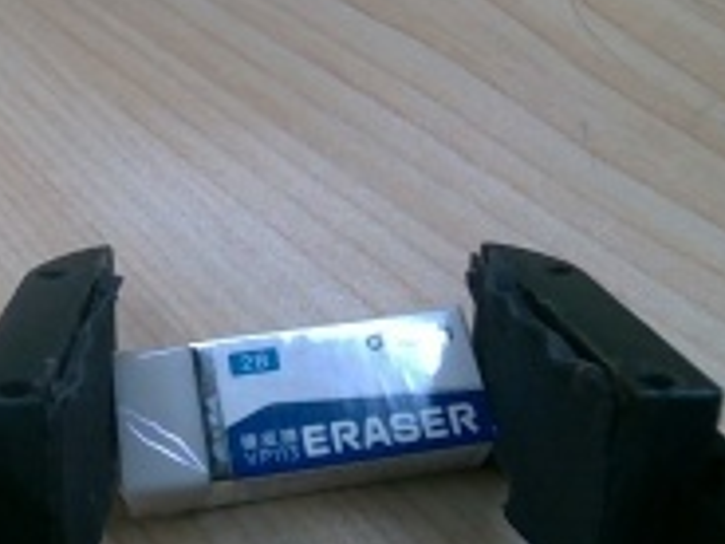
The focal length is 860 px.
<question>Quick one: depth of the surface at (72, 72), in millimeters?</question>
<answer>It's 133 millimeters away.</answer>
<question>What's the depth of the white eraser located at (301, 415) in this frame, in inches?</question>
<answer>Looks like 3.3 inches.</answer>
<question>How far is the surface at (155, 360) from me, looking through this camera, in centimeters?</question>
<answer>Depth: 8.4 centimeters.</answer>
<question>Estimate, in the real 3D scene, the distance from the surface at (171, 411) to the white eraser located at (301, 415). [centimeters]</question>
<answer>Somewhere around 1.3 centimeters.</answer>
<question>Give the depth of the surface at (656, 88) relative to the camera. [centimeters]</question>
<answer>14.7 centimeters or so.</answer>
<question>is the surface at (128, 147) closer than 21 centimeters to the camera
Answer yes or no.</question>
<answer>yes</answer>
